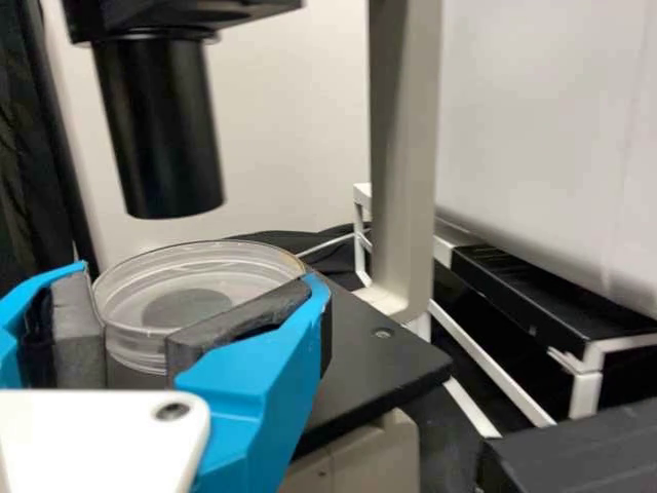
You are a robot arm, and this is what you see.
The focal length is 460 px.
Query: From this vantage point, how far off is the surface at [387, 120] (centimeters)? Tell me briefly.
Result: It's 27.0 cm away.
Query: Now find how far the surface at [361, 337] is from the surface at [35, 212]. (Unit: centimeters) Tell me briefly.
Result: Close to 72.9 cm.
Query: Please give distance of the surface at [265, 87] from the surface at [580, 476]. (Unit: centimeters) Tell me briefly.
Result: Roughly 75.3 cm in a straight line.
